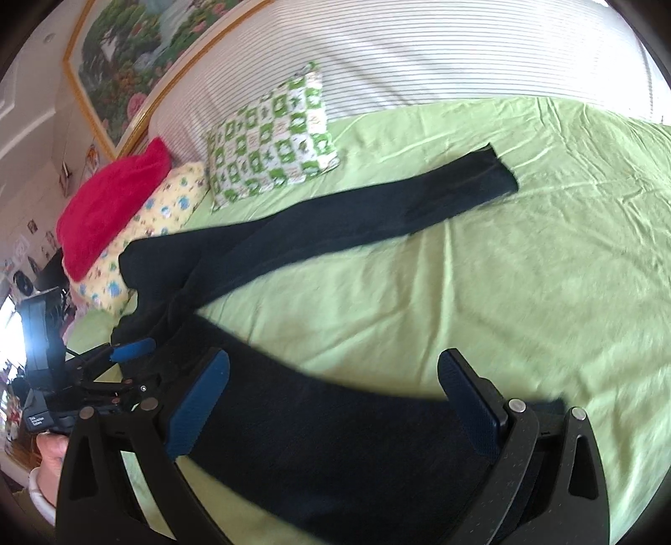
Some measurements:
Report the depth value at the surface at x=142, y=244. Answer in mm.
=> Along the camera's viewing axis, the surface at x=142, y=244 is 364 millimeters out.
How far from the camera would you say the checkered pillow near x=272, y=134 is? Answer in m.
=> Looking through the camera, the checkered pillow near x=272, y=134 is about 0.431 meters away.
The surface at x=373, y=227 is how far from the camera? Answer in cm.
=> Measured from the camera, the surface at x=373, y=227 is 29.3 centimeters away.
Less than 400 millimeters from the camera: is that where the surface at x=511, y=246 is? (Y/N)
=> Y.
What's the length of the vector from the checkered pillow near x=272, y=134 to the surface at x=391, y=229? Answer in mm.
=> The 3D distance between the checkered pillow near x=272, y=134 and the surface at x=391, y=229 comes to 321 millimeters.
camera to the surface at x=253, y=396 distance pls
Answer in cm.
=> The depth of the surface at x=253, y=396 is 19.8 centimeters.
